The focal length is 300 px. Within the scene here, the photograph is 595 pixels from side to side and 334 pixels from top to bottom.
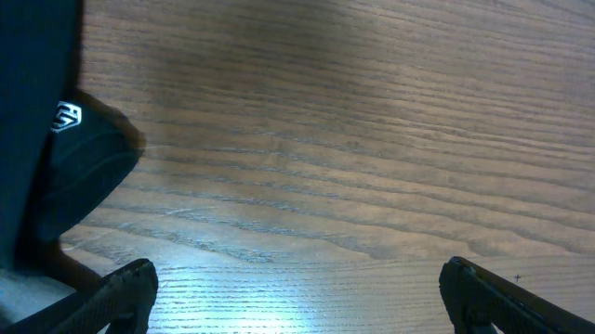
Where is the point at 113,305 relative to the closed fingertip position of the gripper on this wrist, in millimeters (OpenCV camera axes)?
(-45, 1, -21)

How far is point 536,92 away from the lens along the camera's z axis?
0.766 feet

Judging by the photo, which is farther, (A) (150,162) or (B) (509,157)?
(B) (509,157)

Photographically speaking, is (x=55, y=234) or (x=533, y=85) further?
(x=533, y=85)

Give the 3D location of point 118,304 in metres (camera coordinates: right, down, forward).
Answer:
(-0.046, 0.035, 0.076)

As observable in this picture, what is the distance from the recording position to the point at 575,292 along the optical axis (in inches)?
9.79

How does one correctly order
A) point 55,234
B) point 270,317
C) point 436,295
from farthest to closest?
point 436,295 → point 270,317 → point 55,234

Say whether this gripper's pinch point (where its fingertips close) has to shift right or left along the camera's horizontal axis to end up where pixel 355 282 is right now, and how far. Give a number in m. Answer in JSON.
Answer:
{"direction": "right", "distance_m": 0.039}

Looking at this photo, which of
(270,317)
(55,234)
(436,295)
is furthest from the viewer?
(436,295)

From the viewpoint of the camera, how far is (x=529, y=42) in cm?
23.1

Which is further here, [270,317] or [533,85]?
[533,85]

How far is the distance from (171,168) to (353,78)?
0.13 metres

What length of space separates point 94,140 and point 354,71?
0.521 feet

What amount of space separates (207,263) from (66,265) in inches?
3.02

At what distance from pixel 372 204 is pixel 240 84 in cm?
11.7

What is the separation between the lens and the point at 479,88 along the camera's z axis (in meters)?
0.22

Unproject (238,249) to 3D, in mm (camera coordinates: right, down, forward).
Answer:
(-39, 51, 189)

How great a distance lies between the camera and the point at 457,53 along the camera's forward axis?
218 mm

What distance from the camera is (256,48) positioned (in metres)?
0.19

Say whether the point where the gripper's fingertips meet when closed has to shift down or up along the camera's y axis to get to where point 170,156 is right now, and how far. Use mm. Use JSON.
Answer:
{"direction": "up", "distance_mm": 40}

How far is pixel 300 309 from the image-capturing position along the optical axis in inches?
7.82

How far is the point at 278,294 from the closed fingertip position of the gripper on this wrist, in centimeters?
11.2

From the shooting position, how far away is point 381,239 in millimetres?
209

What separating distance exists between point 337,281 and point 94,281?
0.15 meters

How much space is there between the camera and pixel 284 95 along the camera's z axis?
19.2cm

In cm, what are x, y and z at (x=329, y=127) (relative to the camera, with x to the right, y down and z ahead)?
(1.9, -2.6, 19.9)

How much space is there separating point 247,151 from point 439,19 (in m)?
0.17
